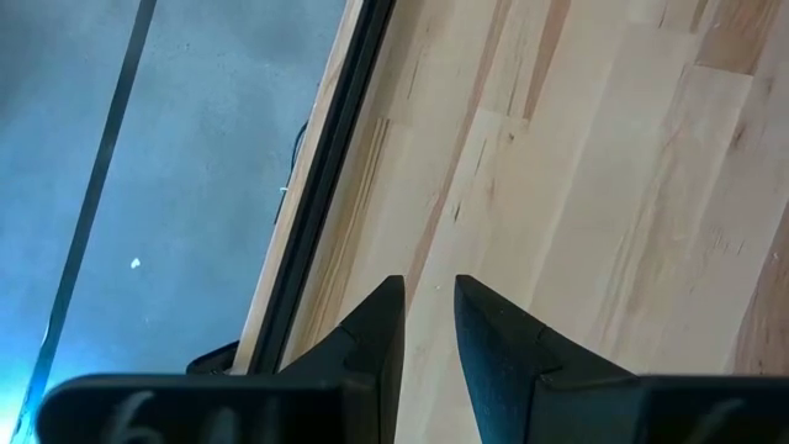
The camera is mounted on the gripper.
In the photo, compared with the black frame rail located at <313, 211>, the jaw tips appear lower.
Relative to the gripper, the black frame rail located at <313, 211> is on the left.
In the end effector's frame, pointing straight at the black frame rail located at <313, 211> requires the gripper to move down.
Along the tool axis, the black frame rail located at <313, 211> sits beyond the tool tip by 24 centimeters.
